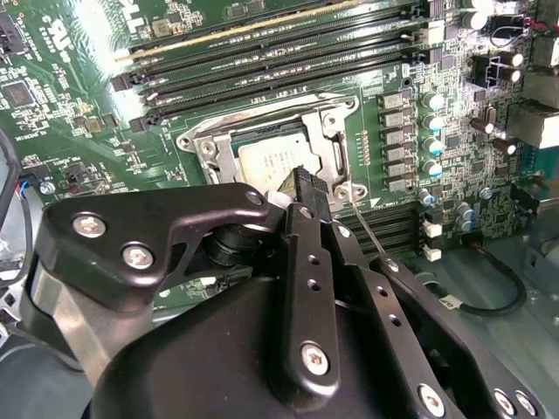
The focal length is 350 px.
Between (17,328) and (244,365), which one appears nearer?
(244,365)

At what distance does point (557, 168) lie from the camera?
202 mm

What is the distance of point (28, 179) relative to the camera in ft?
0.61

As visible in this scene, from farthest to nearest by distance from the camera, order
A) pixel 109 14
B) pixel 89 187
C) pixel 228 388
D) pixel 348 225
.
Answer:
pixel 348 225 → pixel 89 187 → pixel 109 14 → pixel 228 388

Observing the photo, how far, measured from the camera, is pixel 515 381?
0.280ft

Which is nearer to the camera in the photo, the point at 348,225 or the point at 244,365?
the point at 244,365

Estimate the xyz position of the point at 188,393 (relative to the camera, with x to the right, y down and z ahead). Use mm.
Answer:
(-15, 31, 57)

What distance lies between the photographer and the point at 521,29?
0.16 meters

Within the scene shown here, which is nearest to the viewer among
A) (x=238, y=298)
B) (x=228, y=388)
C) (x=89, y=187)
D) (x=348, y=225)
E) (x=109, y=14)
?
(x=228, y=388)

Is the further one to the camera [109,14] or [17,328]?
[17,328]

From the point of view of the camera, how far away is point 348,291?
0.10m

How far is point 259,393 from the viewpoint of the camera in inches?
2.48

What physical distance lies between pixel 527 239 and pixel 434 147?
11.0cm

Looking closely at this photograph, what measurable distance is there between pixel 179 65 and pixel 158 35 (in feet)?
0.05

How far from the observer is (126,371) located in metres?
0.06

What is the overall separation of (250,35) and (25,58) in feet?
0.36

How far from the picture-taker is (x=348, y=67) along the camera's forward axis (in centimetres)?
17.9

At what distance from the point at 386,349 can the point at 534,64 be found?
7.32 inches

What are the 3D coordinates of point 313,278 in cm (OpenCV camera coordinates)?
(0.9, 1.8, 8.9)

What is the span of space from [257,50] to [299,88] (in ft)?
0.10

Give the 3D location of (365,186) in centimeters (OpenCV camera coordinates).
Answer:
(5.4, -1.3, 21.6)

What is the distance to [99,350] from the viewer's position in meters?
0.07

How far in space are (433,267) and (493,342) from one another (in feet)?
0.20
